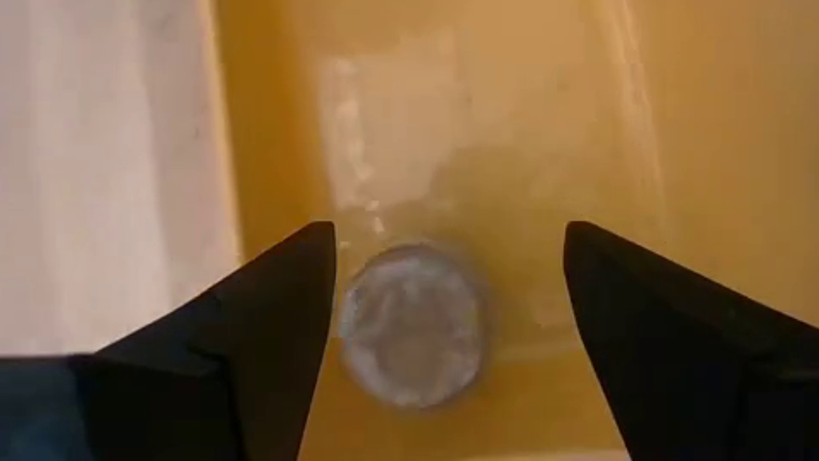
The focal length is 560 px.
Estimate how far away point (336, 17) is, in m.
0.20
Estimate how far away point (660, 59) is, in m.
0.18
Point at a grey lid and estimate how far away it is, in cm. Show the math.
Pixel: (415, 324)
Endpoints: (412, 244), (412, 408)
Size in pixels = 408 − 244 = 164 px
Physical size ≈ 3.9 cm
Depth = focal length × physical size ÷ size in pixels = 560 × 3.9 ÷ 164 = 13.3 cm
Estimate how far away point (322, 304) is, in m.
0.09
